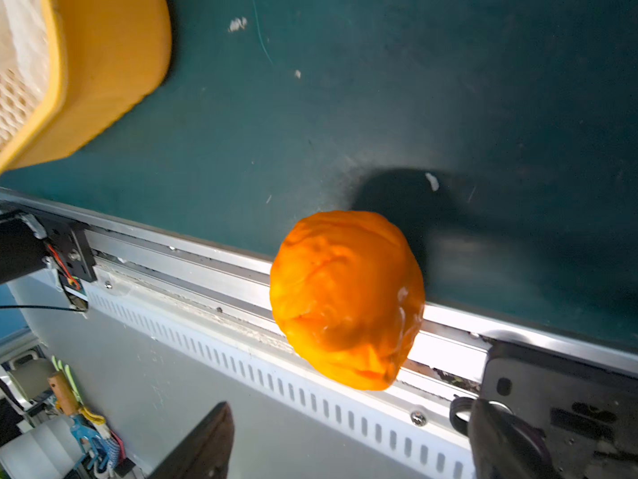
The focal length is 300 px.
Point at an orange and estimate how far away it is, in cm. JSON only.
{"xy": [345, 274], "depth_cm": 11.2}
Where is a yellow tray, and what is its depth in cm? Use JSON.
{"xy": [110, 38], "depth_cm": 14.8}
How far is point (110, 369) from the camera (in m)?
0.464
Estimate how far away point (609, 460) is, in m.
0.127
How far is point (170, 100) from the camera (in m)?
0.199
